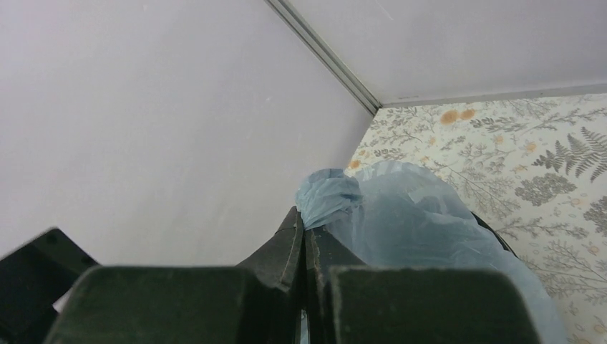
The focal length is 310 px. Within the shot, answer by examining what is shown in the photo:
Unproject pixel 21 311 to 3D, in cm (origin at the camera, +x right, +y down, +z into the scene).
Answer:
(-20.1, 9.6, 21.6)

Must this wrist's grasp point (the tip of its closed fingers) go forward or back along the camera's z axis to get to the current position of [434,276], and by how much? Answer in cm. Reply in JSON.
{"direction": "back", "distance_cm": 11.6}

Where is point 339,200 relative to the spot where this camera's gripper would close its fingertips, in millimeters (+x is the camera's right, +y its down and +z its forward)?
(14, -9, -29)

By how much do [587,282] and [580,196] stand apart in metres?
0.12

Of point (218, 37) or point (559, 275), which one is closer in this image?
point (559, 275)

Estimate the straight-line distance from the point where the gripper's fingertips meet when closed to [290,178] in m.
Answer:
0.66

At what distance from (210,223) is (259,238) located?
0.13 m

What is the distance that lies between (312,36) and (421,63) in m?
0.28

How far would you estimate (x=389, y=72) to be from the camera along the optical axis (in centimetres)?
75.8

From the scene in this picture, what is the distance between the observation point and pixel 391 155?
29.44 inches

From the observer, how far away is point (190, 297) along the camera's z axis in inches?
1.24

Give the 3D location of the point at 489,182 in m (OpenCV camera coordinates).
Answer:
(0.322, 0.012, 0.539)

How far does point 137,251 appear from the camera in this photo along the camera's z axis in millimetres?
638

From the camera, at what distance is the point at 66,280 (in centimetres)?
24.1

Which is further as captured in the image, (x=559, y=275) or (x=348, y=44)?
(x=348, y=44)

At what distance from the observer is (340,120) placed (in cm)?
87.5

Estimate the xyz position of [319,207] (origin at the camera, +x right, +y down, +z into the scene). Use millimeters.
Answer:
(5, 12, 116)

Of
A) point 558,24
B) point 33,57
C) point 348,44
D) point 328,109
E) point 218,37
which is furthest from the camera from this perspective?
point 328,109

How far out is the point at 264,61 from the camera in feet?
2.40

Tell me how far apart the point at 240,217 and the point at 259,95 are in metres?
0.30

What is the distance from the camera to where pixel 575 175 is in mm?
452

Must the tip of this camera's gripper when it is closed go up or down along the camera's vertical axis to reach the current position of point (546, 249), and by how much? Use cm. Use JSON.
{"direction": "down", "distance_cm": 8.6}

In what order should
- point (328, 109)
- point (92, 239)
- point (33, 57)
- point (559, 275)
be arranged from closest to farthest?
1. point (559, 275)
2. point (33, 57)
3. point (92, 239)
4. point (328, 109)

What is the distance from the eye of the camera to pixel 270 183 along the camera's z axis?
2.566 ft

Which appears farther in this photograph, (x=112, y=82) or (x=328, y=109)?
(x=328, y=109)

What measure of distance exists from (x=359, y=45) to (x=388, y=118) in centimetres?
21.1

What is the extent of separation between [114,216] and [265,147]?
0.35 metres
